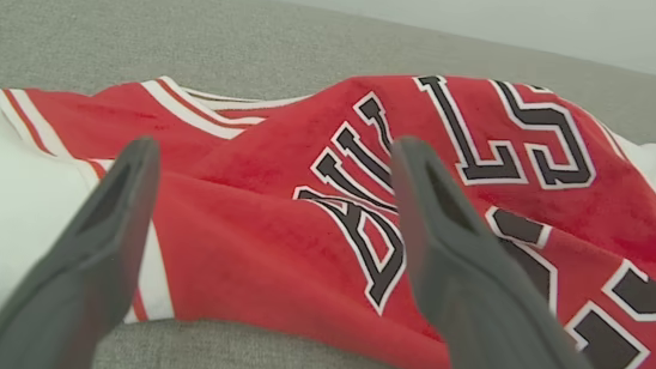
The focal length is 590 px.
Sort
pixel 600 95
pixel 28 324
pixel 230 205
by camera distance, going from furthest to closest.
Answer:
pixel 600 95 → pixel 230 205 → pixel 28 324

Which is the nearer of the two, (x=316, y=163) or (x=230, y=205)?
(x=230, y=205)

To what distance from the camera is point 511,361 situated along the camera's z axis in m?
0.072

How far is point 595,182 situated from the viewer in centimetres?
26.0

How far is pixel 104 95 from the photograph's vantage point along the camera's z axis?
280mm

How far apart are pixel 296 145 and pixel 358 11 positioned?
438 mm

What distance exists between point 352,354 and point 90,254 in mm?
175

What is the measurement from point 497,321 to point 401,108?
0.618 feet

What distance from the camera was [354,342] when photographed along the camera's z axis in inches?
8.82

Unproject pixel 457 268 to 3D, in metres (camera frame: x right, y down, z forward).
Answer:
(0.017, 0.011, 0.082)

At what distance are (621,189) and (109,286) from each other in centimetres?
23.9

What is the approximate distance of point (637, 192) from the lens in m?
0.263

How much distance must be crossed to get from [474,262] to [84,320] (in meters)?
0.051

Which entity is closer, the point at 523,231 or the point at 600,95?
the point at 523,231

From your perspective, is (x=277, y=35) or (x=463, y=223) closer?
(x=463, y=223)

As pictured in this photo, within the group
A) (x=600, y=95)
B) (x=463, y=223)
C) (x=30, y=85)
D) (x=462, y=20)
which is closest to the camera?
(x=463, y=223)

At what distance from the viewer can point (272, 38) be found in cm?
39.5

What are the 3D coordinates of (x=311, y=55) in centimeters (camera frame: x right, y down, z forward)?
(-1.1, -8.7, 39.0)

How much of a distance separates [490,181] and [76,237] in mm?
212

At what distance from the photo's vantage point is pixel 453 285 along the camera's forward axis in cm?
8.3

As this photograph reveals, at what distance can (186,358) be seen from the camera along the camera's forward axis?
0.705 feet

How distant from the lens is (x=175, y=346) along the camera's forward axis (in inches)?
8.51

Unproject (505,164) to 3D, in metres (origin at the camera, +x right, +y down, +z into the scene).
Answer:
(0.075, -0.009, 0.260)
